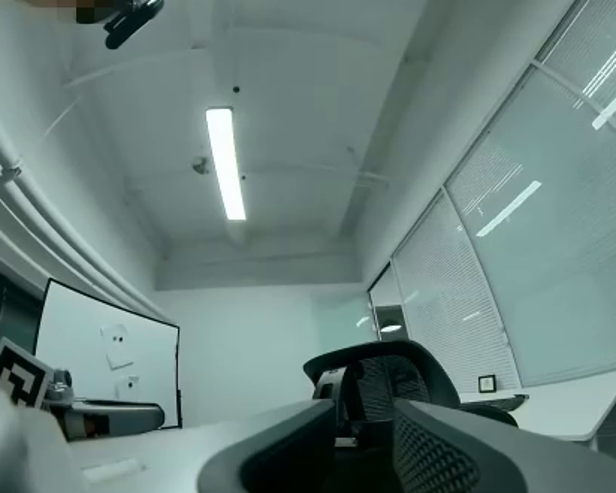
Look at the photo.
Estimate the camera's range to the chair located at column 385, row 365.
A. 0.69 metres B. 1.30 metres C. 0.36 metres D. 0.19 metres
C. 0.36 metres
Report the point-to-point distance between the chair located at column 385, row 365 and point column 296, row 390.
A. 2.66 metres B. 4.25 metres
A. 2.66 metres
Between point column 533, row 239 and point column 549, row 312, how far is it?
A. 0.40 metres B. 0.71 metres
A. 0.40 metres
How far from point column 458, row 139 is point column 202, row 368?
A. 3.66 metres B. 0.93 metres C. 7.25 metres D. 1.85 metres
A. 3.66 metres
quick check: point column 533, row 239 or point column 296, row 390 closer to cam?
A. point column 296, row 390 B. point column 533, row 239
B. point column 533, row 239
